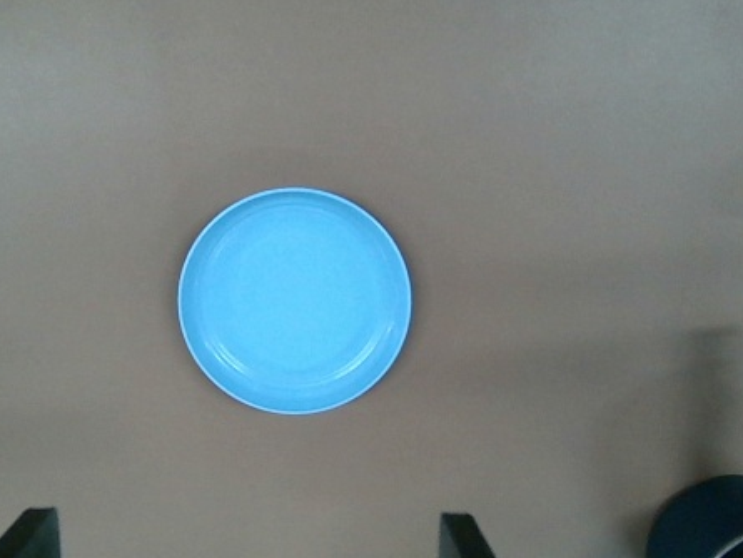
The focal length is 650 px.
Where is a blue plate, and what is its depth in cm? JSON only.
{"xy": [296, 294], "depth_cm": 56.8}
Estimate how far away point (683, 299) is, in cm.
57.0
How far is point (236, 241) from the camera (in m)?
0.557
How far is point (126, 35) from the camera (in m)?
0.530
